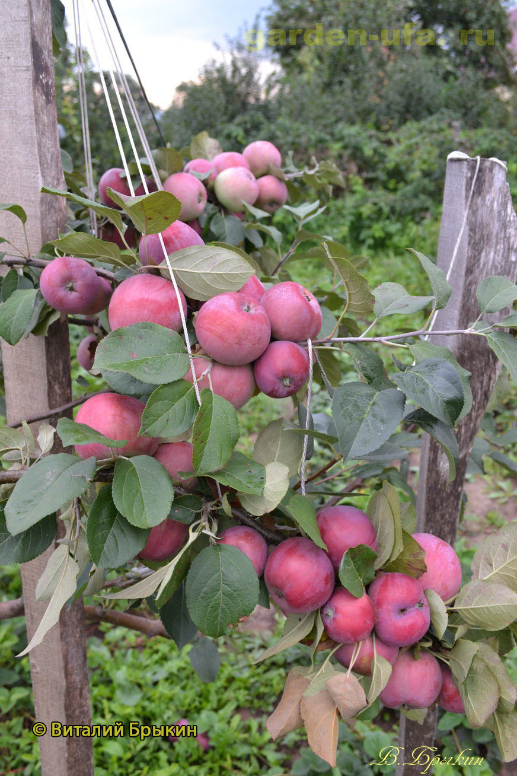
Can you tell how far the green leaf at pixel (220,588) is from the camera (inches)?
27.3 inches, roughly.
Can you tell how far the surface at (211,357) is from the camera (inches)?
28.7 inches, roughly.
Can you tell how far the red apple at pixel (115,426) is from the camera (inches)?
28.5 inches, roughly.
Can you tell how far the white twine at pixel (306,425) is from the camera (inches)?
30.6 inches, roughly.
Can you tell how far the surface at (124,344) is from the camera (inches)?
26.9 inches, roughly.
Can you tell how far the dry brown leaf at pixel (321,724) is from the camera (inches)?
27.9 inches, roughly.
